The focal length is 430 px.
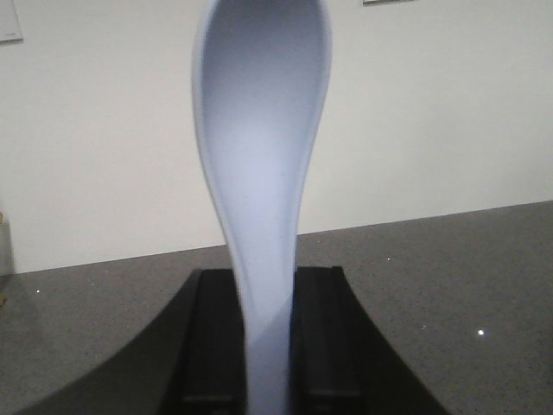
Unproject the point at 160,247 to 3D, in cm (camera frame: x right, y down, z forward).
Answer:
(-18.1, 10.0, 74.0)

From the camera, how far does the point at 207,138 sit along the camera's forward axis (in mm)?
100

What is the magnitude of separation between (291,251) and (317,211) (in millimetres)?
652

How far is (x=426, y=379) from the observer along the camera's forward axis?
16.90 inches

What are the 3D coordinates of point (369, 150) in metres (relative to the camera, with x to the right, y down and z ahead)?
(0.175, -0.065, 0.718)

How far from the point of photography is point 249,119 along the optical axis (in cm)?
10.5

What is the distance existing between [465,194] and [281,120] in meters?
0.74

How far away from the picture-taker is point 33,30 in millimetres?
604

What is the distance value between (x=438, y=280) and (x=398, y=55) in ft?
1.14

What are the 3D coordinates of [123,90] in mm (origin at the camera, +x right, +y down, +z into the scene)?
(-215, -151, 649)

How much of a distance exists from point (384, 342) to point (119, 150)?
65.1 cm

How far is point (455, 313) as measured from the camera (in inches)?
20.41

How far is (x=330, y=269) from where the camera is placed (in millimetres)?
121

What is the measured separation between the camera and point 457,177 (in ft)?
2.46

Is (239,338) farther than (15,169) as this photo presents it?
No

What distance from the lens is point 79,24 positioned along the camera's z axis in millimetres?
611

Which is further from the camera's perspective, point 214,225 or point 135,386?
point 214,225

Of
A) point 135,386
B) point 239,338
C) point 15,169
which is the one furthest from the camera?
point 15,169

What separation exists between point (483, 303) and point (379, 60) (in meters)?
0.38

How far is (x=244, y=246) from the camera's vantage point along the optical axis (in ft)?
0.32

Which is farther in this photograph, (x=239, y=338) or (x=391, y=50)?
(x=391, y=50)

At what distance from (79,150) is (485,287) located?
24.22 inches

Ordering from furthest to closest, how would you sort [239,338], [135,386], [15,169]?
1. [15,169]
2. [239,338]
3. [135,386]
